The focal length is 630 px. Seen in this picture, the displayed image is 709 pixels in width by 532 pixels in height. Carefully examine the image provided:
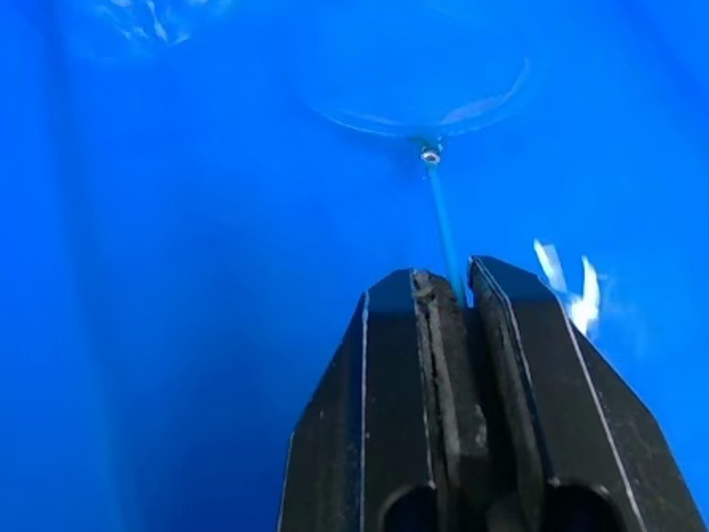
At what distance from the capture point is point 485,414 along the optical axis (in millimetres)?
67

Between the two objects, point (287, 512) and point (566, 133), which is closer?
point (287, 512)

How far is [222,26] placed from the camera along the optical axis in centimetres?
18.0

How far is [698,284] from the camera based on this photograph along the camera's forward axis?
14.7 centimetres

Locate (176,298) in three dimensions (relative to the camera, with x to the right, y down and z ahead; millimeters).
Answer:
(-41, 7, 150)

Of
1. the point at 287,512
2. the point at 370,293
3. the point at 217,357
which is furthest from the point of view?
the point at 217,357

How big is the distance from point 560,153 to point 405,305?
10.2 cm

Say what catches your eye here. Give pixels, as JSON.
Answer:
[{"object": "net", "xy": [418, 96]}]

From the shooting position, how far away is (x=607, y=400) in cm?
6.3

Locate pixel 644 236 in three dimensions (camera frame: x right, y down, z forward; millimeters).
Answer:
(73, -7, 152)

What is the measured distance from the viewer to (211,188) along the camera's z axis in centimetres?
16.1

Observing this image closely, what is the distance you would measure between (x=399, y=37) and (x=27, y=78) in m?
0.098

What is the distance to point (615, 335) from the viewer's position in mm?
143

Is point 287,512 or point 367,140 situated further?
point 367,140

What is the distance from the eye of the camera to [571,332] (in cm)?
6.9

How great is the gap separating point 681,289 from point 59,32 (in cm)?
18.2

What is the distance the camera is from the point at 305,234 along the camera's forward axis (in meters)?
0.154

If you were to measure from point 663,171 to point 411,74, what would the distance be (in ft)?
0.238
